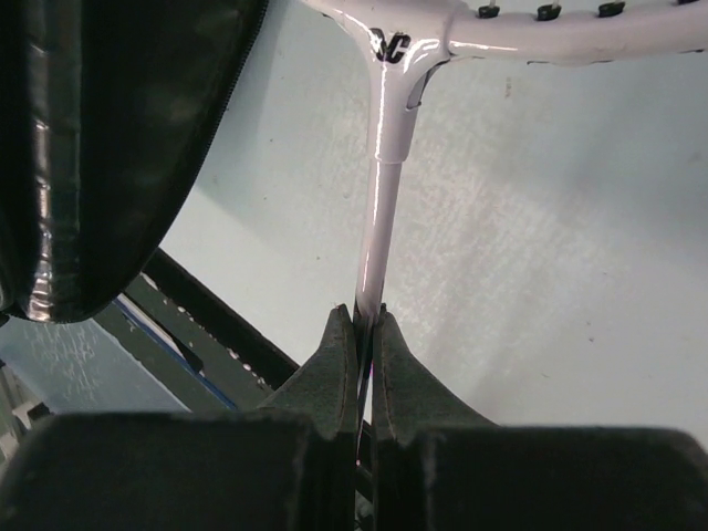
Between the spot at (133, 257) and the spot at (697, 42), the one closer to the camera is the spot at (697, 42).
In this image, the depth of the spot at (318, 243) is roughly 244 mm.
Compared with the spot at (519, 120), the spot at (103, 197) is farther from the lens by 41 mm.
The range from the camera to the spot at (101, 42) is 165 mm.
From the viewpoint of this photo, the spot at (501, 132) is 165 mm away.
The straight-line distance between the spot at (519, 120) and the spot at (101, 42) is 145 mm.
As the crow flies, the spot at (318, 243) to the spot at (501, 132) is 112 mm.
